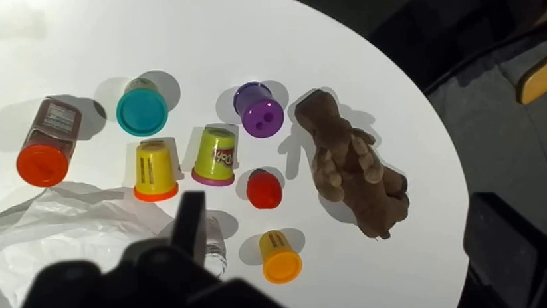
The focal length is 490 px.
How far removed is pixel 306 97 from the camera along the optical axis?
0.574 m

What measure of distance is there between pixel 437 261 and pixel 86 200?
52.2 centimetres

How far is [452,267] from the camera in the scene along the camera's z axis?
775 mm

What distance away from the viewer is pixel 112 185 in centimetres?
57.3

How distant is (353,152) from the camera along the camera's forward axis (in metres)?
0.548

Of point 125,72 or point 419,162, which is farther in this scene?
point 419,162

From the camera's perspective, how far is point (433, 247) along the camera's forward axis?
0.749m

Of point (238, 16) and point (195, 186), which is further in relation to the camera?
point (195, 186)

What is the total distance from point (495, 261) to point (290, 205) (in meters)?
0.511

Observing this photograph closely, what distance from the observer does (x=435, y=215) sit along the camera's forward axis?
2.326 feet

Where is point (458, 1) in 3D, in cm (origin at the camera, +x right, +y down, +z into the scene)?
(52.0, -43.1, 140.1)

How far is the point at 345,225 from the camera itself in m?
0.695

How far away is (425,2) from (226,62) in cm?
102.5

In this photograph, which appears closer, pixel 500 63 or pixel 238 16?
pixel 238 16

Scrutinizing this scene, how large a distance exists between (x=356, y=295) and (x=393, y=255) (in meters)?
0.087

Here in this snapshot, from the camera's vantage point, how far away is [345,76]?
0.561m

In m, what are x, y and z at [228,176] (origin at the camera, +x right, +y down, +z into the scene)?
(-0.050, 0.025, 0.538)
